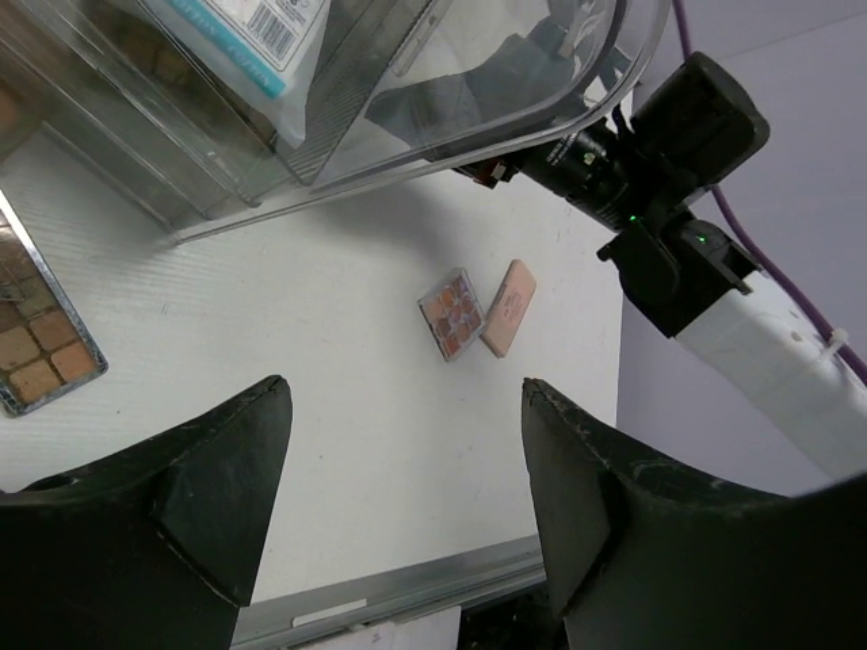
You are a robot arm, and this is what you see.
Measured from the fingertips, the brown palette at (34,339) is 252 mm away.
